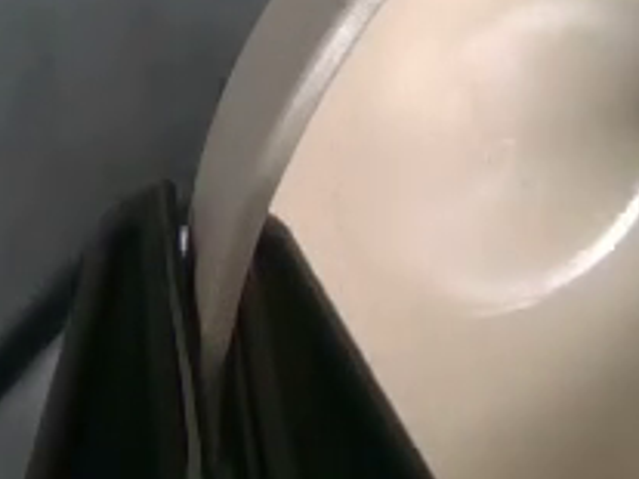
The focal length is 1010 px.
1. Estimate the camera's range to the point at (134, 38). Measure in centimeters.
The estimated depth of the point at (134, 38) from the camera is 60.5 centimeters.
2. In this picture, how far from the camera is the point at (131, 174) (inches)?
In this image, the depth of the point at (131, 174) is roughly 24.7 inches.
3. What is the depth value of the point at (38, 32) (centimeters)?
Seen from the camera, the point at (38, 32) lies at a depth of 58.8 centimeters.
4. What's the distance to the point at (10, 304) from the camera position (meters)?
Measured from the camera, the point at (10, 304) is 0.623 meters away.
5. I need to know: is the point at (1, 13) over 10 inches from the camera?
Yep.
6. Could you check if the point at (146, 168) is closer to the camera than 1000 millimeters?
Yep.
